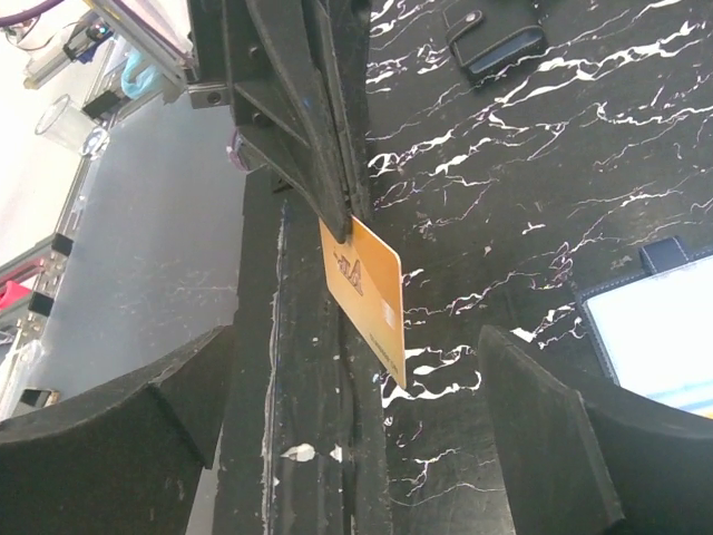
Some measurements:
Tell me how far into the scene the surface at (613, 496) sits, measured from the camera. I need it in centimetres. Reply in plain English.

The z-distance from the camera to the surface at (613, 496) is 6.8 centimetres.

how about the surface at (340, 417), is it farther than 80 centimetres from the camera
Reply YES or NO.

NO

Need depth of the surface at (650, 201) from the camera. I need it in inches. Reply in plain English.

The camera sees the surface at (650, 201) at a depth of 12.0 inches.

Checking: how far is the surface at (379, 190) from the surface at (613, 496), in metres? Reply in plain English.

distance from the surface at (379, 190) to the surface at (613, 496) is roughly 0.394 metres

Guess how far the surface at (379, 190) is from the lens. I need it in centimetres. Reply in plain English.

Looking through the camera, the surface at (379, 190) is about 44.8 centimetres away.

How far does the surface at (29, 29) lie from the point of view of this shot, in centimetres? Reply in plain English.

The surface at (29, 29) has a depth from the camera of 122.7 centimetres.

